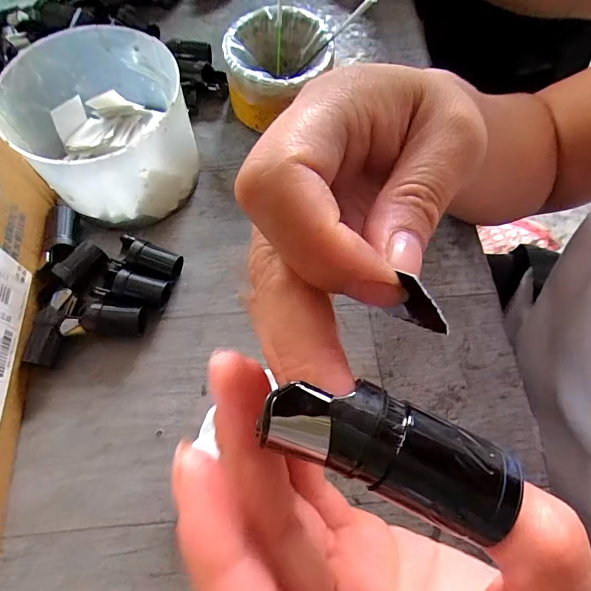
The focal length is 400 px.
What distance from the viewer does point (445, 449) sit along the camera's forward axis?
93 mm

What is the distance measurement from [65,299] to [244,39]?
24.8cm

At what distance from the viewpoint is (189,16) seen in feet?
1.273

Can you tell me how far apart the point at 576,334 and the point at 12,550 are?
385 millimetres

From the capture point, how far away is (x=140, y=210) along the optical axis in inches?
11.14

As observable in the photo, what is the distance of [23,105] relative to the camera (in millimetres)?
271

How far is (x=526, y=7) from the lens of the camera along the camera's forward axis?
45.6 centimetres

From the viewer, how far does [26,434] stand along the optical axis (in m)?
0.245

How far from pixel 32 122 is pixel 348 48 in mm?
277

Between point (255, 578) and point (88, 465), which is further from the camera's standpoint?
point (88, 465)

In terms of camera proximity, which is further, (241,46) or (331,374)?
(241,46)

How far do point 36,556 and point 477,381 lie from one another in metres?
0.287

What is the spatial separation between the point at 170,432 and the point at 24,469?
3.50 inches

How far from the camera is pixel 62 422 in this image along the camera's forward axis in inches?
9.71

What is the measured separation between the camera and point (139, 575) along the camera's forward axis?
219 mm

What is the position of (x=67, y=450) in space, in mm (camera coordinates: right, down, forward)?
(-141, 96, 241)

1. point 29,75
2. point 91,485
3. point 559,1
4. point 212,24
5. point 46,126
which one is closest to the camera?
point 91,485

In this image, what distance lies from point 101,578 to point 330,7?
495mm

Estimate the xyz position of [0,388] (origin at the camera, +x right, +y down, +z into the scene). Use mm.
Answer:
(-173, 54, 228)

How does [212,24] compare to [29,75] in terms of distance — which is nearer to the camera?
[29,75]

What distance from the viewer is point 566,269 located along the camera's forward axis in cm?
31.0

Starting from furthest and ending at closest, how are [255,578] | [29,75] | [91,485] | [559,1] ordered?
[559,1]
[29,75]
[91,485]
[255,578]

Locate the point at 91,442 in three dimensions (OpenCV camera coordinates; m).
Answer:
(-0.128, 0.092, 0.244)
